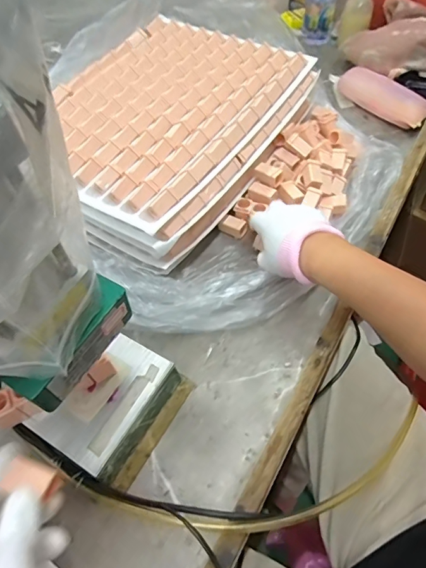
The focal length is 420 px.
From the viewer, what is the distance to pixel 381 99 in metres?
0.666

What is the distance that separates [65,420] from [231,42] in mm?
587

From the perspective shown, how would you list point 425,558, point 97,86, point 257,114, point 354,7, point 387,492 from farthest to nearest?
1. point 354,7
2. point 97,86
3. point 257,114
4. point 387,492
5. point 425,558

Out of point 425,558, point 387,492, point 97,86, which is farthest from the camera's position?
point 97,86

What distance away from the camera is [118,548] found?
37.8cm

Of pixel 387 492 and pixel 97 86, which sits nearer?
pixel 387 492

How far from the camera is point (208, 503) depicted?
0.389m

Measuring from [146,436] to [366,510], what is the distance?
0.257 metres

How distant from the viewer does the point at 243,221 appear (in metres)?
0.552

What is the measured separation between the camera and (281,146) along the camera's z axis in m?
0.593

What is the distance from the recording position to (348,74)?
2.264 ft

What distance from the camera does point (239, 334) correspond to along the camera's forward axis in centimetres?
48.4

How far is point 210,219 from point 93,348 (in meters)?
0.289

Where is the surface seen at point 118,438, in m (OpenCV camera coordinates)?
(-0.087, 0.142, 0.383)

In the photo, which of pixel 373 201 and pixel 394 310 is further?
pixel 373 201

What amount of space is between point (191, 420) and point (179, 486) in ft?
0.204

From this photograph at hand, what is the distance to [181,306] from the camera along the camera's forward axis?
0.489m

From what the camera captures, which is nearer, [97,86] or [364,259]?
[364,259]

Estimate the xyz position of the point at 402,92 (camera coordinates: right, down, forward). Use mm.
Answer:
(298, -302, 654)

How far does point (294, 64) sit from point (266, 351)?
1.372ft

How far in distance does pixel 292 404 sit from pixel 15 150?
32.9 cm

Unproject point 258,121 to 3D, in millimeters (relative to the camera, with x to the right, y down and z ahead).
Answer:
(60, -214, 548)

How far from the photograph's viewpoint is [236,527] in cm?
35.1
